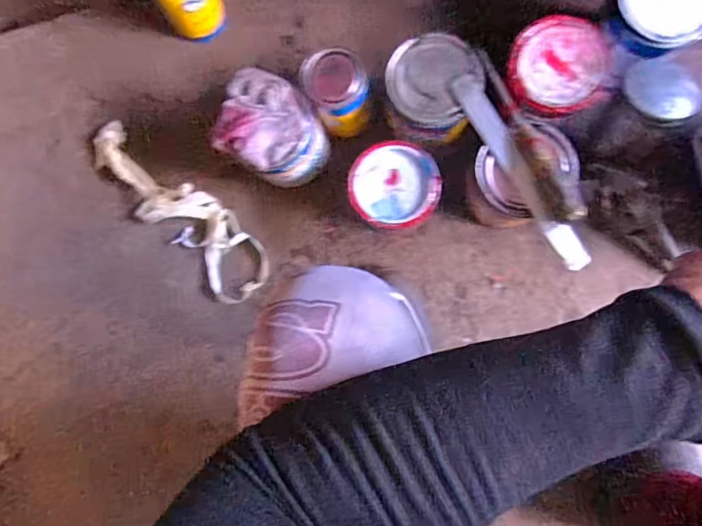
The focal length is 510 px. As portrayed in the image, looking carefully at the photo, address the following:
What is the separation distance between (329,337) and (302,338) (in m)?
0.015

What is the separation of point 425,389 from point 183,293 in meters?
0.547

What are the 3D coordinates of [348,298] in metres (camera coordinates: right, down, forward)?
(-0.001, 0.020, 0.282)

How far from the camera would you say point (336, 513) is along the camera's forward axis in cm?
23.8

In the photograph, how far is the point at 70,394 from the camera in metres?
0.756

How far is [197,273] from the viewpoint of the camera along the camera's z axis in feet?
2.360

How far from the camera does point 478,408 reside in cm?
24.0

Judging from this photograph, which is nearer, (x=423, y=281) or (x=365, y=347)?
(x=365, y=347)

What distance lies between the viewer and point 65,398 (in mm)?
757

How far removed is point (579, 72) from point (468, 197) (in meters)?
0.194

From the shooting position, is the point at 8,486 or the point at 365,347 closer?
the point at 365,347

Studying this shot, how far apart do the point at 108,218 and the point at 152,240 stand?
7.0cm

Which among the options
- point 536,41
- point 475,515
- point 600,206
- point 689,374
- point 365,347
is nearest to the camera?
point 689,374

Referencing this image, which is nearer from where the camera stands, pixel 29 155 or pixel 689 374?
pixel 689 374

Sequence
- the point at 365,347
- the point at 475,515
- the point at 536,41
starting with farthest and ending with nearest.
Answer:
the point at 536,41 > the point at 365,347 > the point at 475,515

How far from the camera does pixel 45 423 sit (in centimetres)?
75.5

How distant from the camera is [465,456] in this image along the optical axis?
0.778 ft

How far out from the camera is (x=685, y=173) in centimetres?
61.8

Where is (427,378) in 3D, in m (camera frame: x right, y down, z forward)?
(0.038, 0.058, 0.252)

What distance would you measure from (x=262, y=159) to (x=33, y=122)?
43.8cm

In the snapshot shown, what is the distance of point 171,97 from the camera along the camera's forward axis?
76.5 centimetres

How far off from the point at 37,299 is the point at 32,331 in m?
0.047

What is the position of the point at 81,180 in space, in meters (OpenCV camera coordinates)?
(-0.416, -0.127, 0.781)
